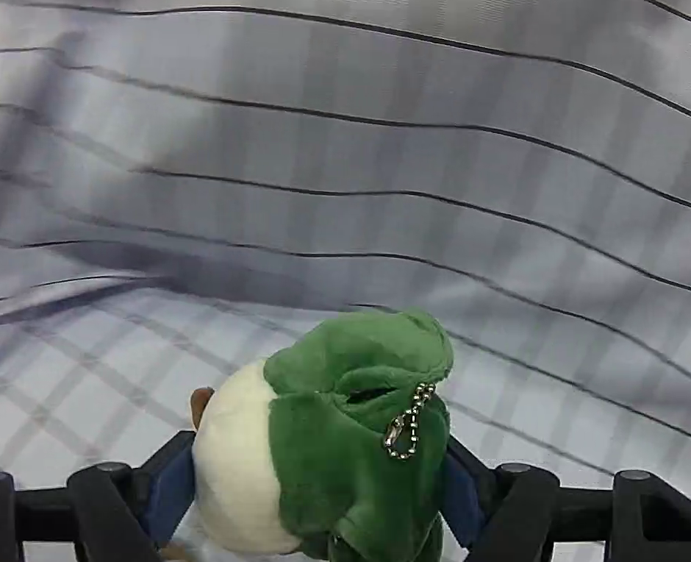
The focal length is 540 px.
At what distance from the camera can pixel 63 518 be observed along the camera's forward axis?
0.077 m

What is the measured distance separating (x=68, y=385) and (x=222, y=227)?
10.9cm

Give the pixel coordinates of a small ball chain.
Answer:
(406, 424)

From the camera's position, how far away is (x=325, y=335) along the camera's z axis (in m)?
0.134

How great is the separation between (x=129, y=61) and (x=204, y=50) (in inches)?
1.52

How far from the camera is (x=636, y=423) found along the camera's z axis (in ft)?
0.801

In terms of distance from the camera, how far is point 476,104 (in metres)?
0.199

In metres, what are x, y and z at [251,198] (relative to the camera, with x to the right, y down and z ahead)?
(-0.040, -0.035, 0.230)

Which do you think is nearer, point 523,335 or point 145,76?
point 145,76

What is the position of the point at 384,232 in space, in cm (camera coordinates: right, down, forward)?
(1.7, -2.2, 24.6)

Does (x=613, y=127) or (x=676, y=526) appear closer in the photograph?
(x=676, y=526)

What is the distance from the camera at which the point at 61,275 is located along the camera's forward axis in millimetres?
277

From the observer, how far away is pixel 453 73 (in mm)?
189

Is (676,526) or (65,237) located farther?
(65,237)

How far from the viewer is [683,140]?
0.591 feet

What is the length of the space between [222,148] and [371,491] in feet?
0.493

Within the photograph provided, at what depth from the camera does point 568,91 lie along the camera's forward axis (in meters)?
0.190

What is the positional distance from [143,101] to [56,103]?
7.5 cm
